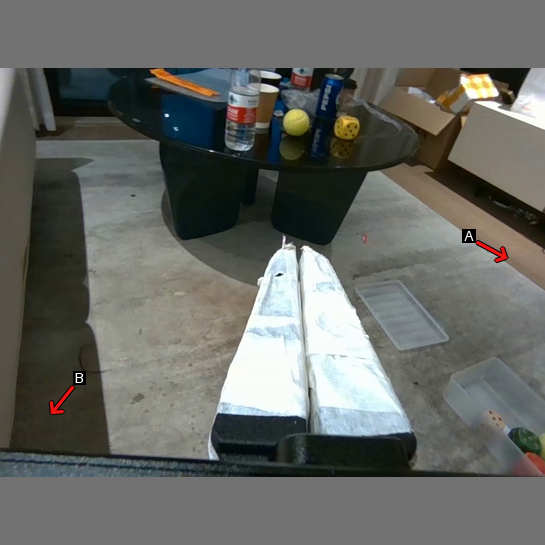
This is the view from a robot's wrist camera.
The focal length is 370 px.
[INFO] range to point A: 155.9 centimeters
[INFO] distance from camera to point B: 73.8 centimeters
